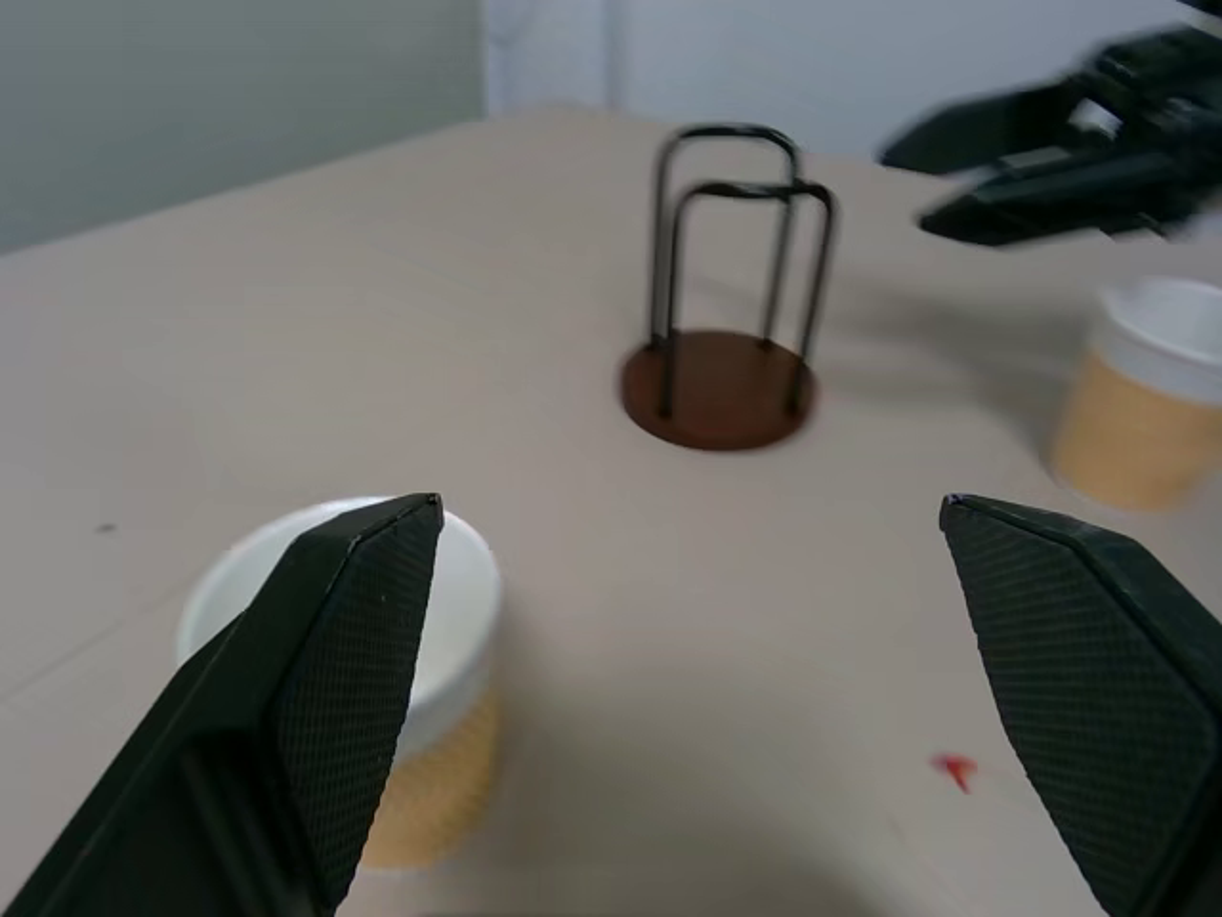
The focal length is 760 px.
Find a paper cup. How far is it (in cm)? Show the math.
Position in the image: (1138, 440)
Endpoints: (1121, 506), (1187, 281)
Apparent span = √((1187 − 1121)² + (506 − 281)²) = 234 px
True span ≈ 9.6 cm
Distance from the camera = focal length × true span ÷ apparent span = 760 × 9.6 ÷ 234 = 31.2 cm
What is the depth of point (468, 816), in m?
0.22
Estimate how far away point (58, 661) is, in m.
0.27
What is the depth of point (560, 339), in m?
0.44
